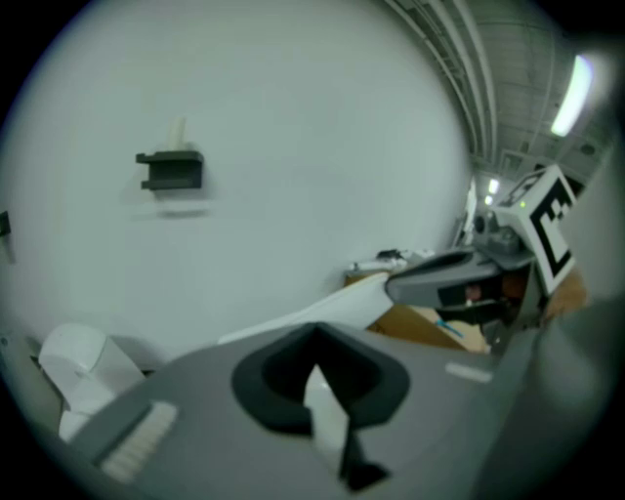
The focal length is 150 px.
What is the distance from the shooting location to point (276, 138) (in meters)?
0.41

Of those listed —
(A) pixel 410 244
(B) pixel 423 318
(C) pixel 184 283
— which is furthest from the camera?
(A) pixel 410 244

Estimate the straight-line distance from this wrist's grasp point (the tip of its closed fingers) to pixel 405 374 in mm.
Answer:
76

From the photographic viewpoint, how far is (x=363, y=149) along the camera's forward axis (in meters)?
0.60

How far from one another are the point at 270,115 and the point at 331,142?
251mm

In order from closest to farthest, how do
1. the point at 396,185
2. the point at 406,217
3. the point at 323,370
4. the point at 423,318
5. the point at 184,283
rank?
the point at 323,370 < the point at 184,283 < the point at 423,318 < the point at 396,185 < the point at 406,217

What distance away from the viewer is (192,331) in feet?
1.66

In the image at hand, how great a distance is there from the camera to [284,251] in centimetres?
60.5

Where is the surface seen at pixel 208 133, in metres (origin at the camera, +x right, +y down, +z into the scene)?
(-0.304, -0.338, 0.301)

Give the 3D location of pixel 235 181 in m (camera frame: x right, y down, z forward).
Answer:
(-0.246, -0.217, 0.405)

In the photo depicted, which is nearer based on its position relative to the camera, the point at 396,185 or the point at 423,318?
the point at 423,318

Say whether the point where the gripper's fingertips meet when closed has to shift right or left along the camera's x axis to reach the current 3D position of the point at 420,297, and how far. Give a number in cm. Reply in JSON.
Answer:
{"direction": "right", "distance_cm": 8.4}

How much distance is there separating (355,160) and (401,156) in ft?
1.41

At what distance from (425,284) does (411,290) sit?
14mm

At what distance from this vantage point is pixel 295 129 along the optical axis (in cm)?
42.1

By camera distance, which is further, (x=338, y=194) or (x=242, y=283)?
(x=338, y=194)

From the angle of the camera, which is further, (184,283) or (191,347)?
(191,347)

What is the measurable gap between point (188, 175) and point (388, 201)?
978mm

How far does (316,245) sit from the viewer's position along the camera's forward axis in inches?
26.91

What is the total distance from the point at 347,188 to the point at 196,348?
1.08 meters

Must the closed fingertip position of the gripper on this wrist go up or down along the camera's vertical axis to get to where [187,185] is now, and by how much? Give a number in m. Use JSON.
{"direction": "up", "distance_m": 0.217}

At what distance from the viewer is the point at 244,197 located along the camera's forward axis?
44.1cm

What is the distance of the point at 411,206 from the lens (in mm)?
1033

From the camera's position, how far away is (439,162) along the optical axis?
107.7cm

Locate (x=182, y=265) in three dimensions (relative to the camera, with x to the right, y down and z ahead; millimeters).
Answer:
(-454, 51, 405)

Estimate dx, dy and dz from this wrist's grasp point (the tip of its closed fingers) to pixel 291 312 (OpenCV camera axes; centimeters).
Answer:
(-13.5, 29.7, 67.0)

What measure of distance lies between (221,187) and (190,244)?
214 mm
